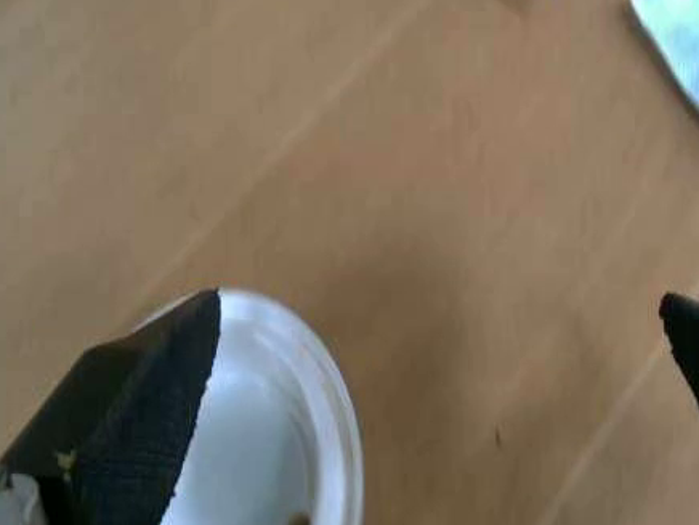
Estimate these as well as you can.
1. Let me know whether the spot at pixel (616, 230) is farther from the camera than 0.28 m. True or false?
False.
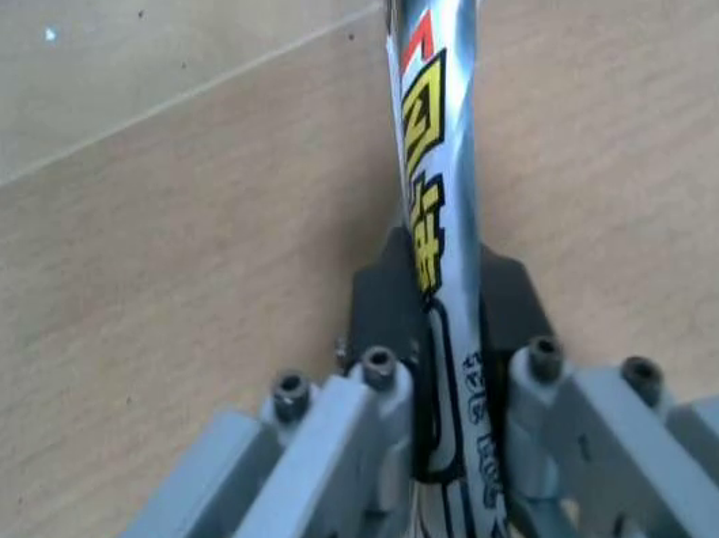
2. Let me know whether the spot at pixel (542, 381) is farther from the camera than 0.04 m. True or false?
True.
